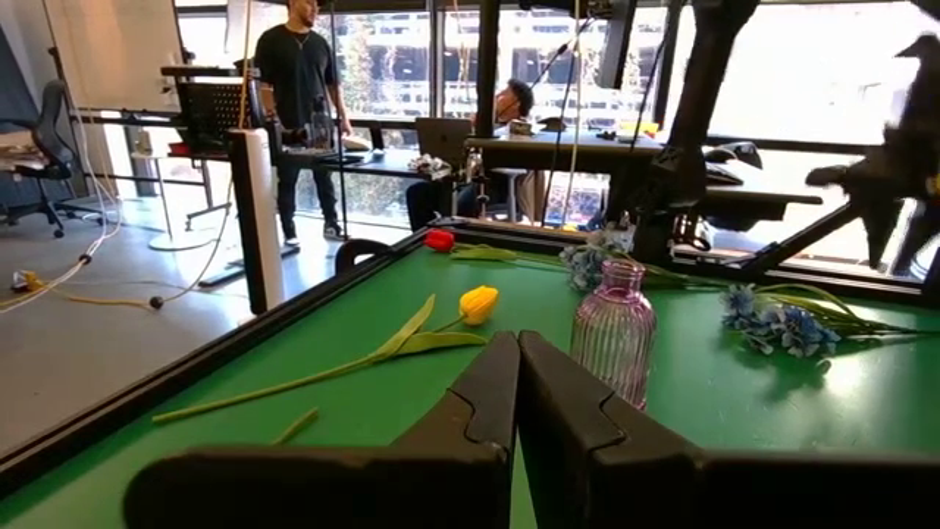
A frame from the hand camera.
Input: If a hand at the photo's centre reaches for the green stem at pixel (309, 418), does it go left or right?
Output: left
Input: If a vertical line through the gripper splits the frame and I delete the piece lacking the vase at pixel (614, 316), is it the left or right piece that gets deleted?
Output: left
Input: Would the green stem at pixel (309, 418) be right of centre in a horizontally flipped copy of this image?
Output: yes
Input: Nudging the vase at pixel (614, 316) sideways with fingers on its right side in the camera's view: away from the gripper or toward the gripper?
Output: toward the gripper
